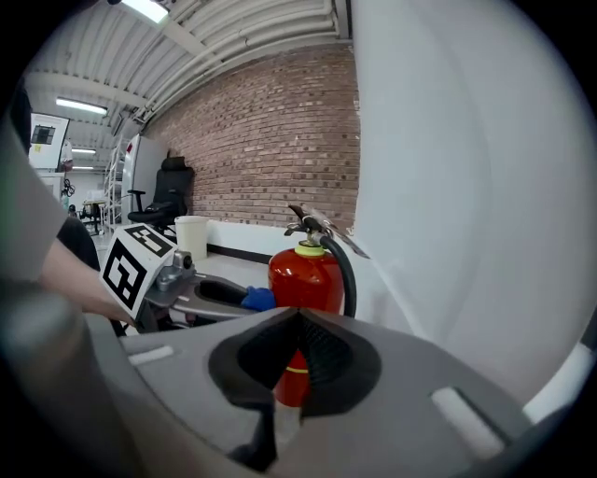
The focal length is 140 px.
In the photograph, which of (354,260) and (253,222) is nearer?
(354,260)

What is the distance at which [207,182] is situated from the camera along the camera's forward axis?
4.493ft

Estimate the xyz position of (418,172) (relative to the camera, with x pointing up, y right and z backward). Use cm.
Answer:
(12.2, 21.4, -19.8)

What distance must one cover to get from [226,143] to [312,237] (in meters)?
1.664

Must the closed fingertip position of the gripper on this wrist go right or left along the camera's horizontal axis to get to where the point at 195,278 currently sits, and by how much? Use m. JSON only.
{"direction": "left", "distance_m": 0.138}

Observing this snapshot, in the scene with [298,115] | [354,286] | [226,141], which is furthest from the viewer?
[226,141]

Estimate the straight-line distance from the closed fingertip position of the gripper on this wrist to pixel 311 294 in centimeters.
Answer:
7.2

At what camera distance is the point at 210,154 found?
130.6 cm

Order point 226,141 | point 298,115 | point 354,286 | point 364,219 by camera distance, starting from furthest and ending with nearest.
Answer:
point 226,141
point 298,115
point 364,219
point 354,286

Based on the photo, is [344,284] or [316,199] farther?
[316,199]

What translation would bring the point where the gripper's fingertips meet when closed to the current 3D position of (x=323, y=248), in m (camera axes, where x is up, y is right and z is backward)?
(0.039, 0.041, -0.104)

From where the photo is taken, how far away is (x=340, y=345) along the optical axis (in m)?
0.063

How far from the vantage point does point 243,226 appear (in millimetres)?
1293

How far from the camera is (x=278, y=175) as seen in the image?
3.772ft

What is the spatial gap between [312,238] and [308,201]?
972 millimetres

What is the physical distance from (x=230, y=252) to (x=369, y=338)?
1.499m

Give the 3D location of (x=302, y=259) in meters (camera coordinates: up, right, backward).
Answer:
(-0.027, 0.003, -0.196)

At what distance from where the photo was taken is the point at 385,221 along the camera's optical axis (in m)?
0.378

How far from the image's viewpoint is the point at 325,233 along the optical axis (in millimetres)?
199

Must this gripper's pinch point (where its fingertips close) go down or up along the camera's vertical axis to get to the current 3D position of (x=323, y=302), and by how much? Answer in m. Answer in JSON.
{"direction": "down", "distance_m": 0.031}

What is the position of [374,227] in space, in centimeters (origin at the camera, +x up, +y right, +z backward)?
(4.6, 27.8, -49.7)

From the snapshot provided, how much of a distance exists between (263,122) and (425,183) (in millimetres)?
1480

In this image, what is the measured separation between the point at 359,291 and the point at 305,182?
0.909m

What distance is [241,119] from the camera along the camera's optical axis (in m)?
1.140

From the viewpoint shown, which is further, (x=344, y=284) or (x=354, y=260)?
(x=354, y=260)

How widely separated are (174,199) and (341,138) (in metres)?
1.725

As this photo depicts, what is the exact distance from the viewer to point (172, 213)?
113.5 cm
